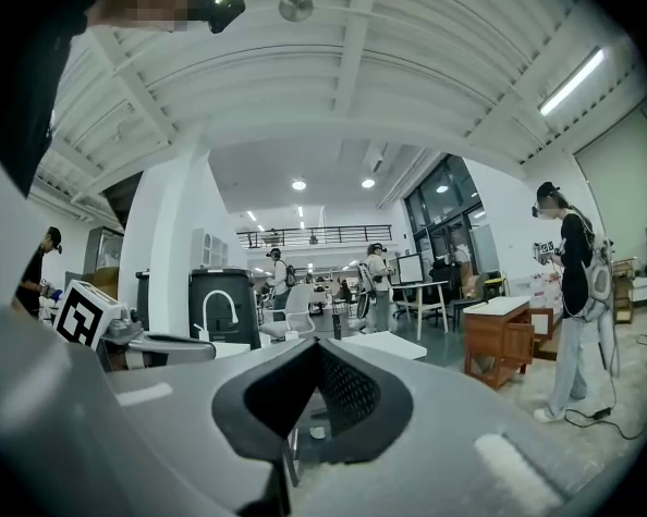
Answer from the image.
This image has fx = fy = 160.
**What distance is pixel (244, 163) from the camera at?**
Approximately 187 in.

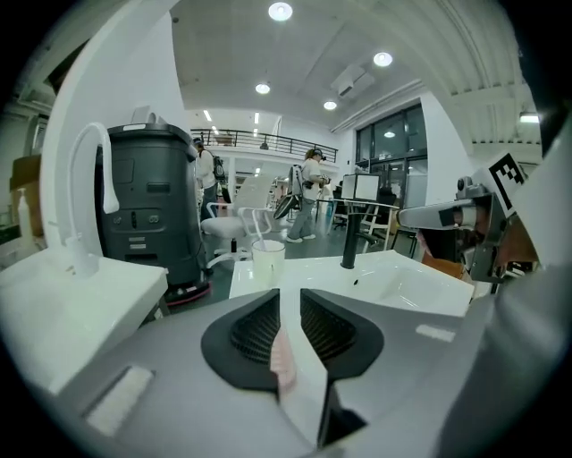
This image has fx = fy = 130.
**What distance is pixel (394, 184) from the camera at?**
Approximately 154 in.

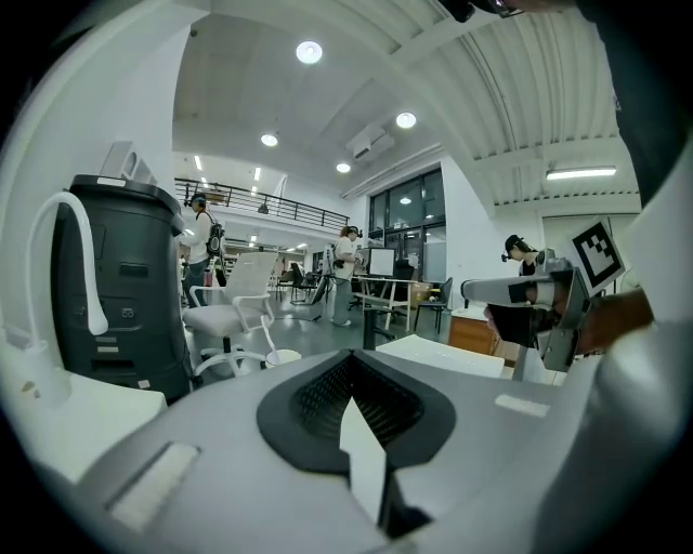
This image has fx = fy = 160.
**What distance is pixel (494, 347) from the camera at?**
Approximately 41 in.

